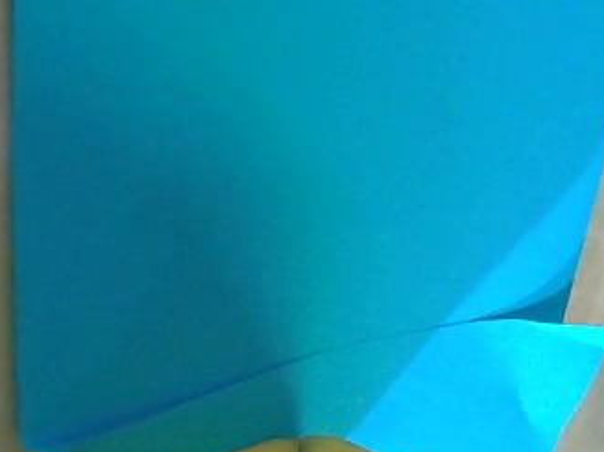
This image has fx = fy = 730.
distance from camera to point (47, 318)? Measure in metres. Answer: Around 0.062 m.
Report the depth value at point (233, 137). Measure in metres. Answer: Around 0.071 m.
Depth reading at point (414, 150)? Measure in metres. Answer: Around 0.092 m.
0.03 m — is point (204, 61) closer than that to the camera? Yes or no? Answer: No.
